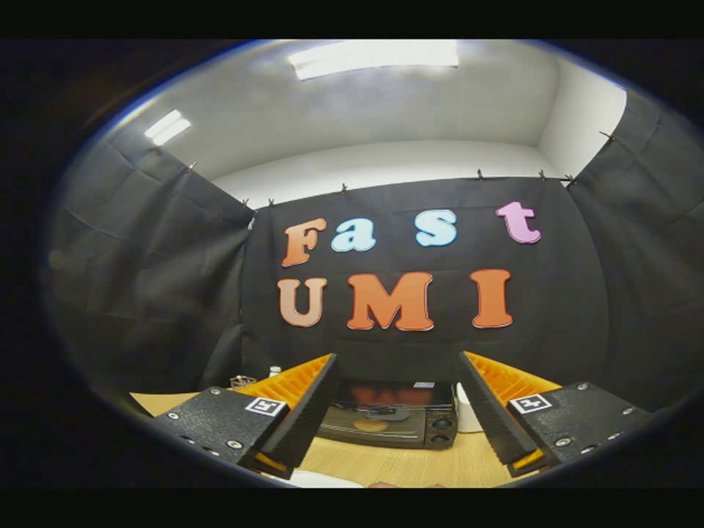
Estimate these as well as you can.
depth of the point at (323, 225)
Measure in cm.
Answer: The camera is 112 cm from the point at (323, 225).
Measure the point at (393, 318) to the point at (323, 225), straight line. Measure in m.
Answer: Straight line: 0.65 m.
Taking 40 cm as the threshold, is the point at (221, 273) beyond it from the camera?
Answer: Yes
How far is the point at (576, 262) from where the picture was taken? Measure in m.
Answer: 0.62 m or so.
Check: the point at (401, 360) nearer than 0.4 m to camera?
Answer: No
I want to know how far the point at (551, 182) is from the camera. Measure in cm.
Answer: Looks like 83 cm.
